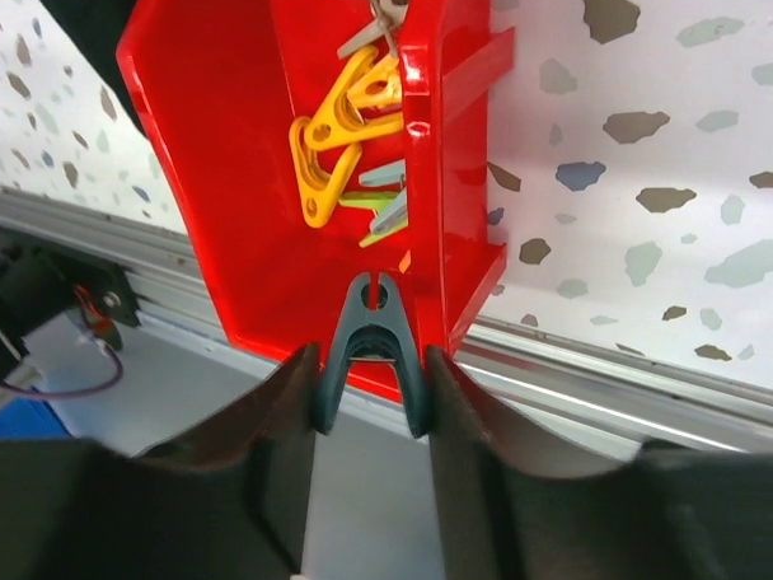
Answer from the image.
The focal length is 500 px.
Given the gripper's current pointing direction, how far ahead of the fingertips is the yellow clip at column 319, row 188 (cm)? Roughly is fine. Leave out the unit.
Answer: 12
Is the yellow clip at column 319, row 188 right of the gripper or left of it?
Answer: left
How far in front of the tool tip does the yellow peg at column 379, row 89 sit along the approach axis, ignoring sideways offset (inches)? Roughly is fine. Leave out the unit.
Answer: 5
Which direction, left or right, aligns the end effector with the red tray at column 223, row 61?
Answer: left
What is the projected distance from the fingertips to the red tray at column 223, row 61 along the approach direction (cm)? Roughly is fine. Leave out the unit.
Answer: 12
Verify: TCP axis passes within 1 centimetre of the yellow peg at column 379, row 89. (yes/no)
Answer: No
